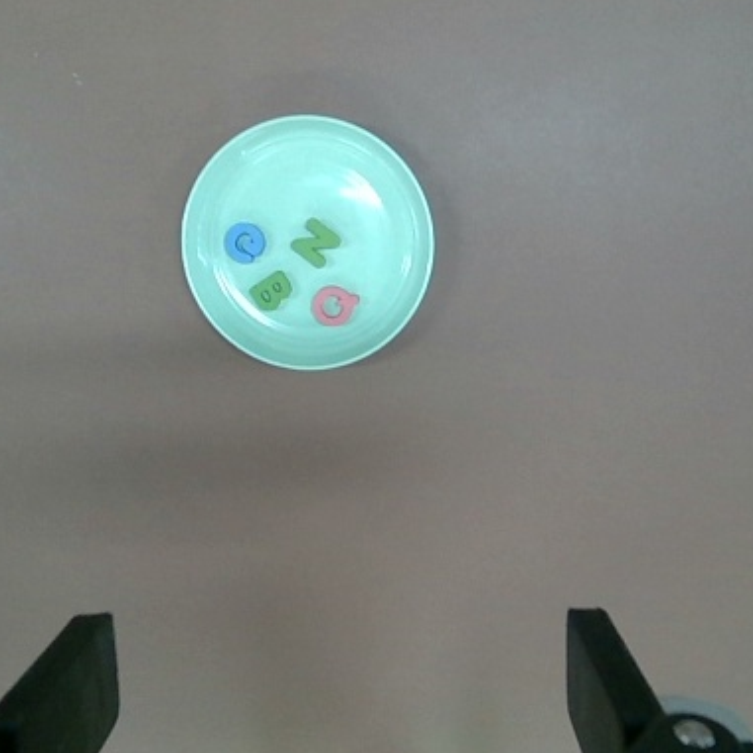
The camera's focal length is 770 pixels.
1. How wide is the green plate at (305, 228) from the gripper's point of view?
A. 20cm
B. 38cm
A. 20cm
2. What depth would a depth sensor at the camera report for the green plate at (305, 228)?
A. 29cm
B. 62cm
B. 62cm
